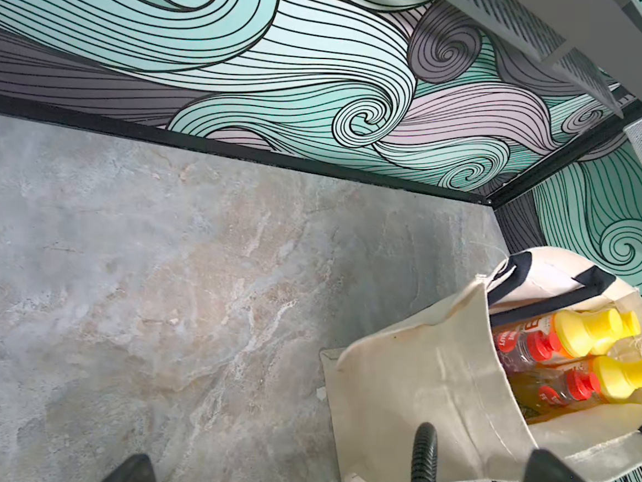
how far sideways is the red cap seen at column 582, row 383 from the tool tip
10.8 inches right
What's the remaining forward stroke to the red cap seen at column 582, row 383?
9.7 inches
